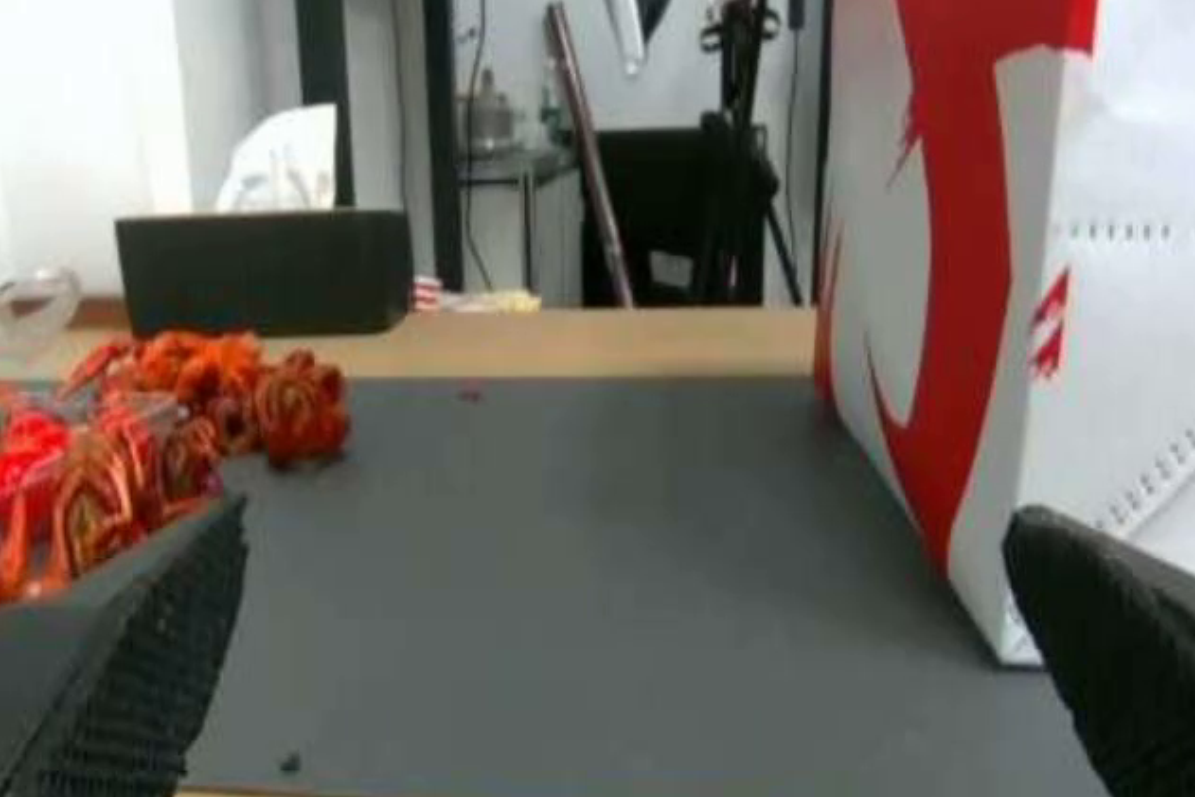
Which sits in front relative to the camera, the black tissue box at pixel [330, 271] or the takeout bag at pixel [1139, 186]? The takeout bag.
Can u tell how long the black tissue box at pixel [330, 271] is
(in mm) Roughly 241 mm.
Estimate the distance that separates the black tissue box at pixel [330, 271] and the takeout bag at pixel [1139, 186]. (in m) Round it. Roughly 0.63 m.
